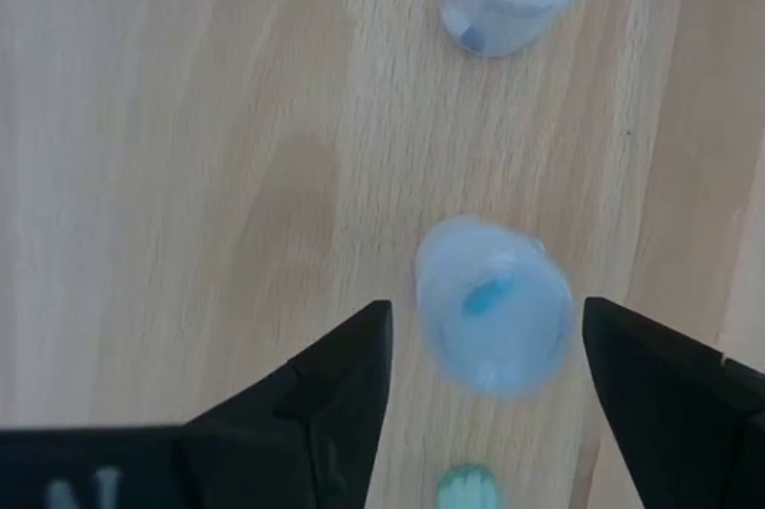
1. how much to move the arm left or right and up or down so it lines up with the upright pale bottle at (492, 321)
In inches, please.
0.1 inches left, 0.3 inches up
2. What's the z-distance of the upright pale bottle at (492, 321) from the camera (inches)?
3.8 inches
